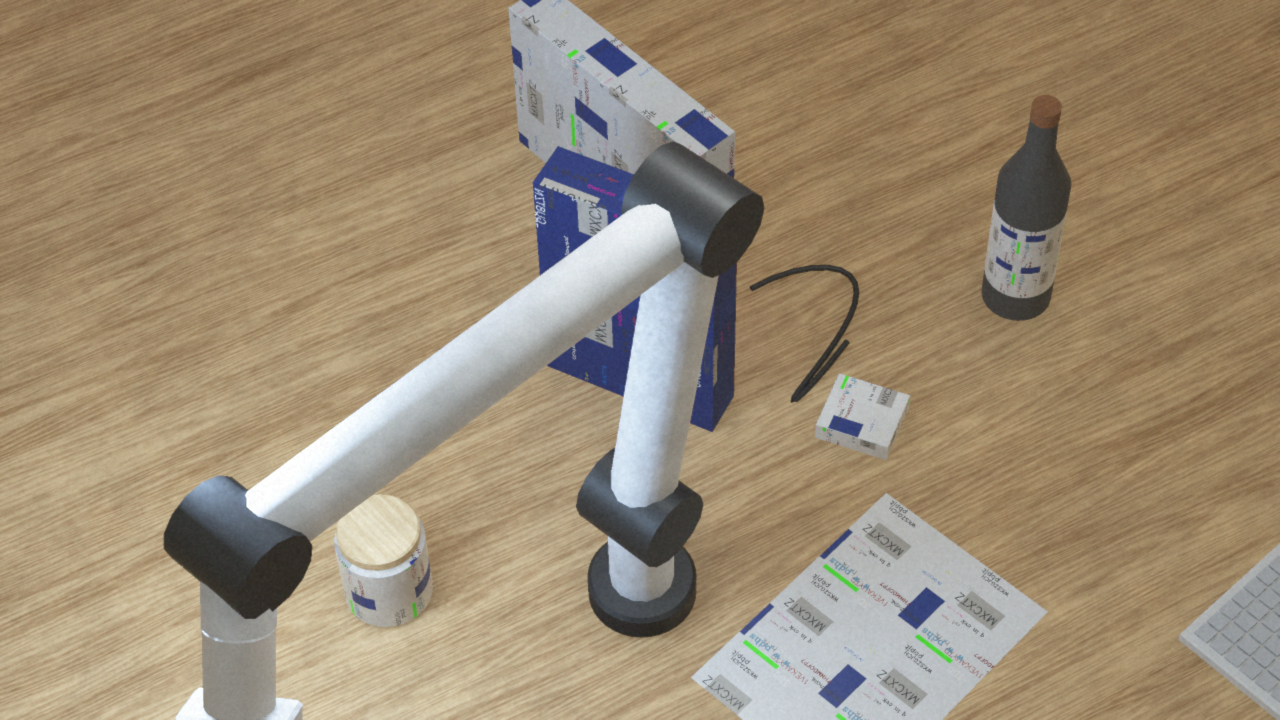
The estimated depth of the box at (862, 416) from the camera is 2.65m.
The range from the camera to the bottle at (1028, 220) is 2.62m.
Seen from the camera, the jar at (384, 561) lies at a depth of 2.44m.
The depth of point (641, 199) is 2.15m.
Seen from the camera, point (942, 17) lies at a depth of 3.03m.
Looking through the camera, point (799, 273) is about 2.80m away.
